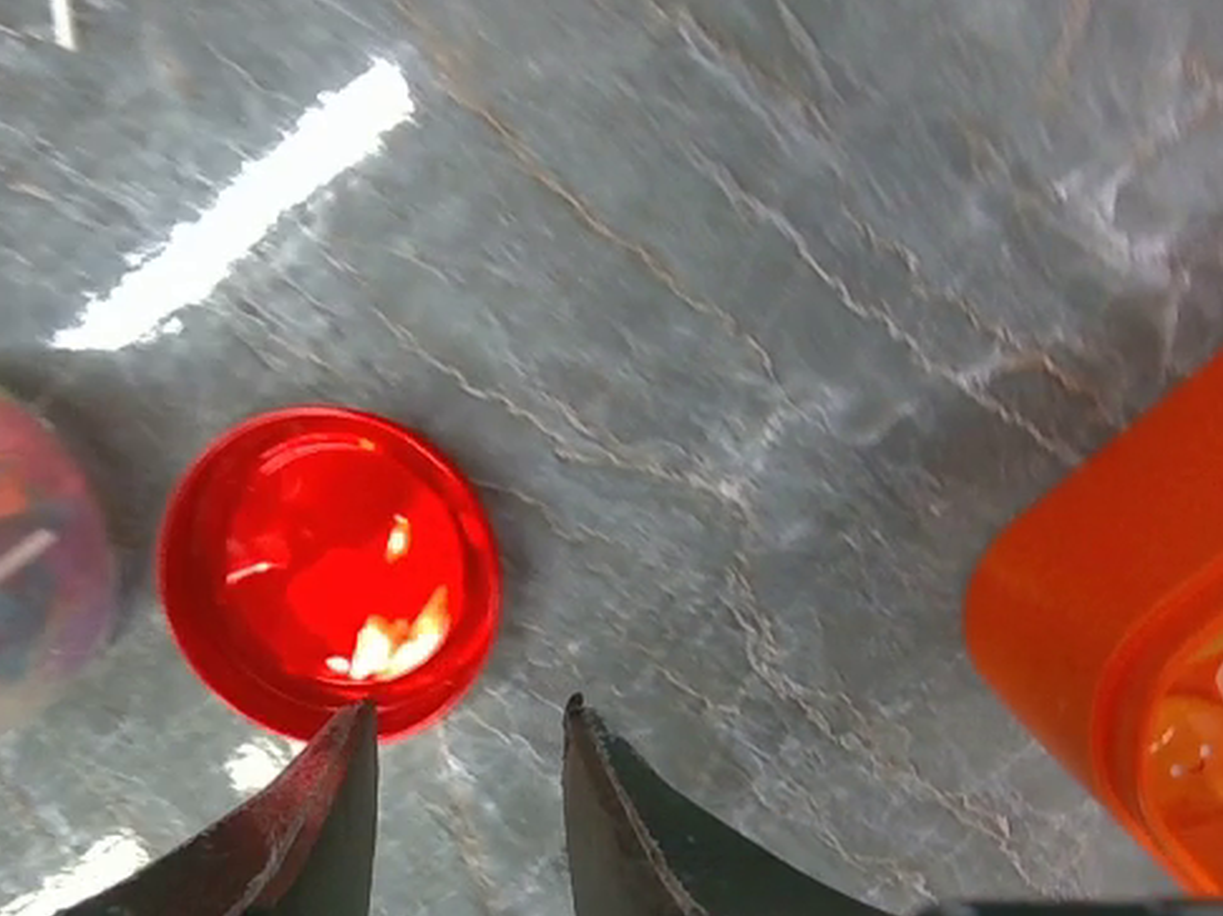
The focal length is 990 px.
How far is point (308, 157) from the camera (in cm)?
17.3
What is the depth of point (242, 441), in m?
0.18
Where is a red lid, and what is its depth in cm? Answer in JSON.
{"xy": [328, 557], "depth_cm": 19.2}
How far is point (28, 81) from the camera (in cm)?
17.6
